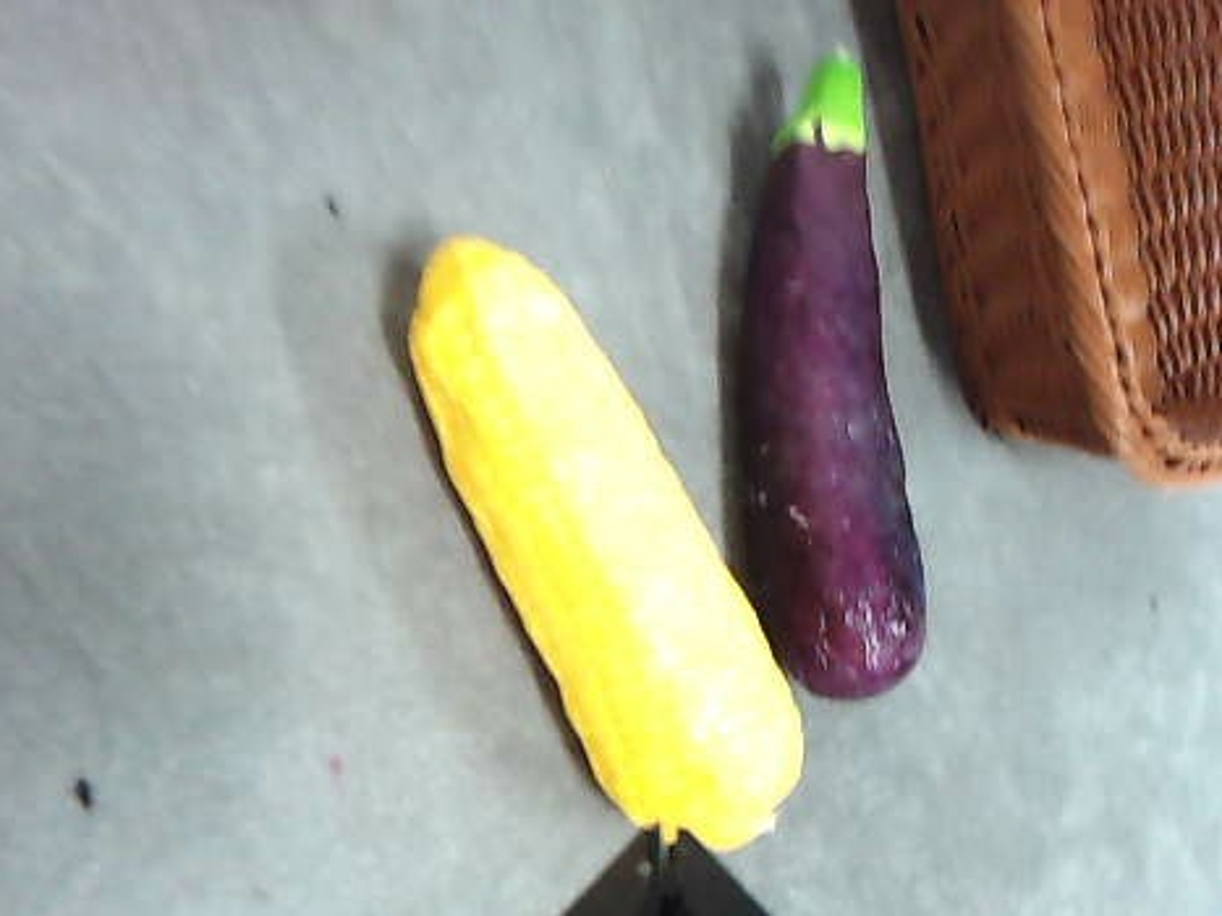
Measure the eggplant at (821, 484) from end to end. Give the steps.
Physical size ~ 14.9 cm
Edges: (780, 131), (847, 697)
Size in pixels = sqrt((847 - 780)**2 + (697 - 131)**2) = 570 px
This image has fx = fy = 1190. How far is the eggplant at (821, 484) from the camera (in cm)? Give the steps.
Distance from the camera = focal length * physical size / size in pixels = 1190 * 14.9 / 570 = 31.1 cm
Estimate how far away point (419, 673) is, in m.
0.231
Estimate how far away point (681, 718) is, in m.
0.229
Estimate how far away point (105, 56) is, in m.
0.207
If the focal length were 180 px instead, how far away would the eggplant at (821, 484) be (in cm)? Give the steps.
Distance from the camera = focal length * physical size / size in pixels = 180 * 14.9 / 570 = 4.7 cm
